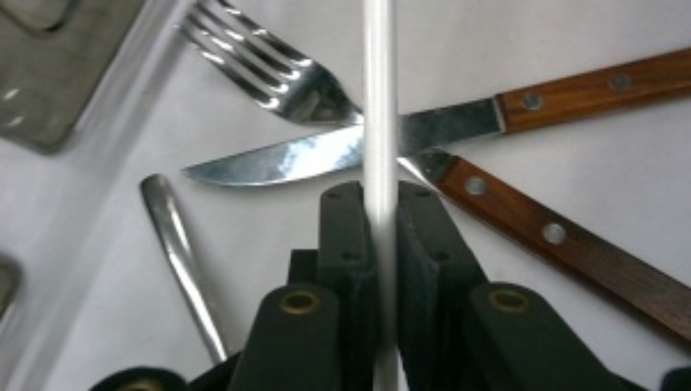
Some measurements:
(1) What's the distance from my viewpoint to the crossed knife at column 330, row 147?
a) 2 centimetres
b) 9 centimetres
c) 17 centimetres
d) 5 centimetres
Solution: c) 17 centimetres
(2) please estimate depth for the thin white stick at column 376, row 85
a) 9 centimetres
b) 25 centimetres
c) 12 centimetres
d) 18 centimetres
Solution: a) 9 centimetres
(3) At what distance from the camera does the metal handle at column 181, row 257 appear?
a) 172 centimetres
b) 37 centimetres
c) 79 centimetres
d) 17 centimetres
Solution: d) 17 centimetres
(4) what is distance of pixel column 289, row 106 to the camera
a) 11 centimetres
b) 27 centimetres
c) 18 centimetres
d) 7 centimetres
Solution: c) 18 centimetres
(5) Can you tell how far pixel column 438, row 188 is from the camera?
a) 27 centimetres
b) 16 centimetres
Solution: b) 16 centimetres
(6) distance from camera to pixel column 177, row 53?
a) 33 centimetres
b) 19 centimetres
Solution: b) 19 centimetres
